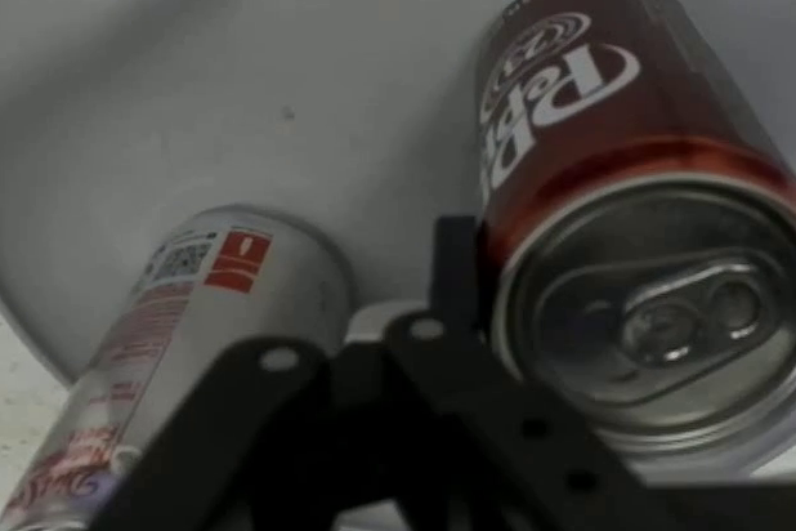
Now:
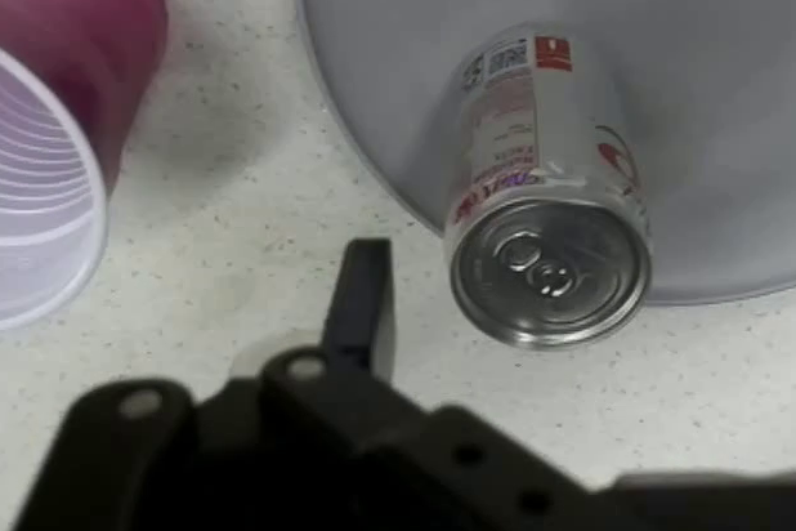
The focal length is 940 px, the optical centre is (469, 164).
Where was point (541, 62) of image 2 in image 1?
[214, 276]
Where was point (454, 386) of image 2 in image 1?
out of view
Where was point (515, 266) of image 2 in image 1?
out of view
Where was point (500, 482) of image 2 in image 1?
on the gripper
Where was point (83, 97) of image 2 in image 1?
out of view
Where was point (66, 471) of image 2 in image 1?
on the gripper
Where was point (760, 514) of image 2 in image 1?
on the gripper
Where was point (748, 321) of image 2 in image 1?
out of view
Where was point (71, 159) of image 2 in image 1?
out of view
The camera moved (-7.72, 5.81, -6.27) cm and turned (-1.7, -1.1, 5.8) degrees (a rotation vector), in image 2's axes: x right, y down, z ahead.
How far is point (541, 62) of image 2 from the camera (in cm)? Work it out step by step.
In image 1: (214, 276)
Lens distortion: small
With the camera's turn undone = (214, 276) rotated by (1.7, 1.1, -5.8) degrees = (245, 271)
Shift in x = 245 - 541 = -296 px
Pixels from centre = 245 - 469 = -224 px
Depth = (focal length * move right - pixels from centre * move ahead) / shift = (940 * (-7.72) - (-224) * (-6.27)) / (-296) = (-7256.8 - 1404.48) / (-296) = -8661.28 / (-296) = 29.3 cm
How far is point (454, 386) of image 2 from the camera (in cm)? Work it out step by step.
In image 1: out of view, so can't triangulate
Estimated depth ≈ 41.6 cm
